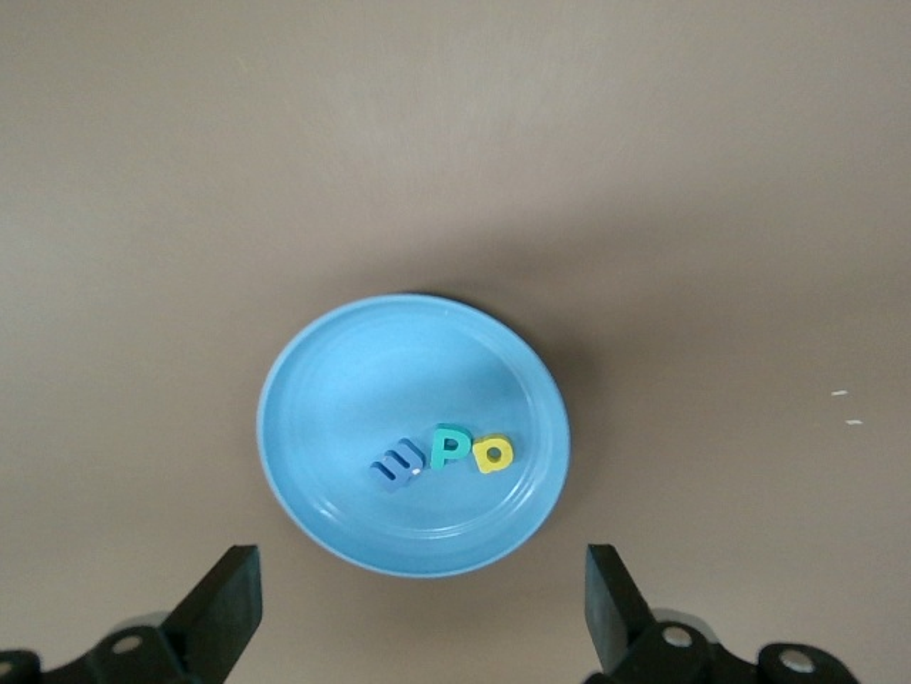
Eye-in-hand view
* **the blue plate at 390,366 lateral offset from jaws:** 3.4 centimetres left
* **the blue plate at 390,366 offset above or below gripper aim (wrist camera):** 3.4 centimetres up
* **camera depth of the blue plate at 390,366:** 35.4 centimetres
